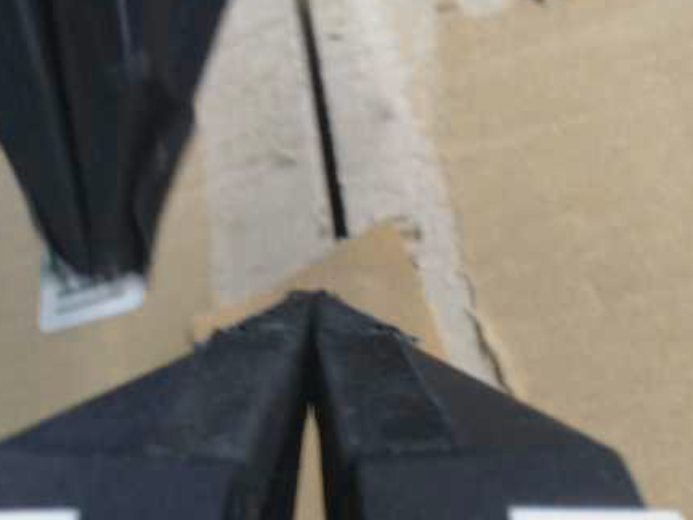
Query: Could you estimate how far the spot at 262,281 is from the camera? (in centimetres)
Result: roughly 21.6 centimeters
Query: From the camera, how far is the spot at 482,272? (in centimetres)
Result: roughly 20.0 centimeters
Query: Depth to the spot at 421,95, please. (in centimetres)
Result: roughly 22.4 centimeters
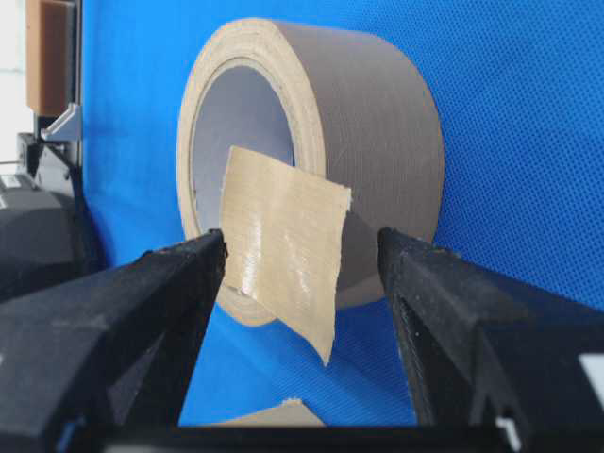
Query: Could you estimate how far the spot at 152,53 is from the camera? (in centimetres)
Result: roughly 39.0 centimeters
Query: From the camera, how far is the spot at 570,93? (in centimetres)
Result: roughly 15.0 centimeters
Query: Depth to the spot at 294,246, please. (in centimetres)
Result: roughly 17.6 centimeters
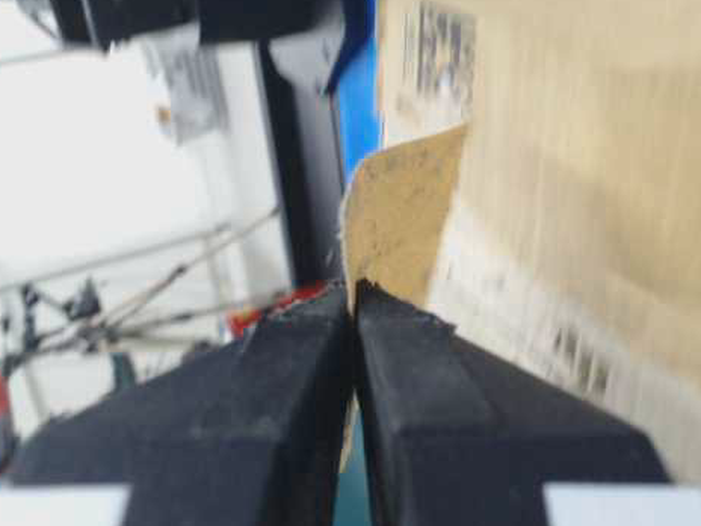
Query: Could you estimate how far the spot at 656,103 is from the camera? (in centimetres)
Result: roughly 17.0 centimeters
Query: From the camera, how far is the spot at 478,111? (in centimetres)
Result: roughly 23.2 centimeters
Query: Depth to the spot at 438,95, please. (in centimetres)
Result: roughly 25.0 centimeters
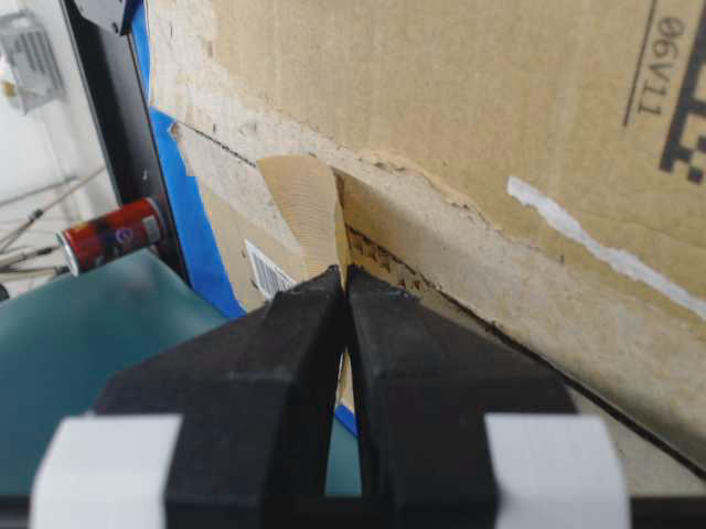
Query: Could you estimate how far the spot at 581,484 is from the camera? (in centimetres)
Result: roughly 6.3 centimeters
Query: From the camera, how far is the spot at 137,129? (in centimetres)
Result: roughly 74.0 centimeters
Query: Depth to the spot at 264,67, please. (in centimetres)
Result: roughly 18.7 centimeters
